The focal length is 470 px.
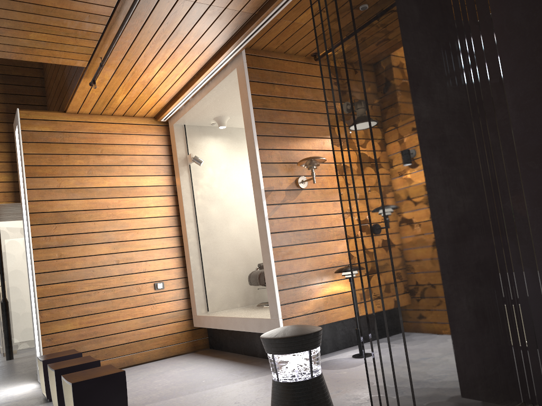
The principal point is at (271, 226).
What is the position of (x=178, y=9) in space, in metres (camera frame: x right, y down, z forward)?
(-0.73, -1.72, 3.71)

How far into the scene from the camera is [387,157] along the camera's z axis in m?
1.78

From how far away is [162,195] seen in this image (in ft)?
19.7

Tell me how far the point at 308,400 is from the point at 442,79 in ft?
4.83

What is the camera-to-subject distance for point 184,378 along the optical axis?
4516 mm

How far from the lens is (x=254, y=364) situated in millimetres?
4699

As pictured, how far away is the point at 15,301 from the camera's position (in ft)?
28.1

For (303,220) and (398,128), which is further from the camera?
(303,220)

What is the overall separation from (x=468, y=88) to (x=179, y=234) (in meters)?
4.50

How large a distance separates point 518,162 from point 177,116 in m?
4.48

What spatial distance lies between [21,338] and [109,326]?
4233mm

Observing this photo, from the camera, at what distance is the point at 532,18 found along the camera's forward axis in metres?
2.37

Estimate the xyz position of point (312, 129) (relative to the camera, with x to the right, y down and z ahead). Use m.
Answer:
(0.43, -1.00, 4.81)

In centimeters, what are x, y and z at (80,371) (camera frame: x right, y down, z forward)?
(-138, 105, 340)

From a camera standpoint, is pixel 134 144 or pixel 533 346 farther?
pixel 134 144

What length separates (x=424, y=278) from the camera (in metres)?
1.79

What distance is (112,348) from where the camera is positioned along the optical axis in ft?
17.8

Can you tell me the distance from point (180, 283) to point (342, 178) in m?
4.38

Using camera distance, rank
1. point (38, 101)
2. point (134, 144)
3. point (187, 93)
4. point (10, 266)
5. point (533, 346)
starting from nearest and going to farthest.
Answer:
point (533, 346), point (187, 93), point (134, 144), point (38, 101), point (10, 266)

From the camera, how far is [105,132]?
5.72 metres

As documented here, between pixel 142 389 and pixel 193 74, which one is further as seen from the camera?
pixel 193 74

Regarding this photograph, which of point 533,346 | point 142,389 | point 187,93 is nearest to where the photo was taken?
point 533,346

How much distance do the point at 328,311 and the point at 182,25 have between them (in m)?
2.92
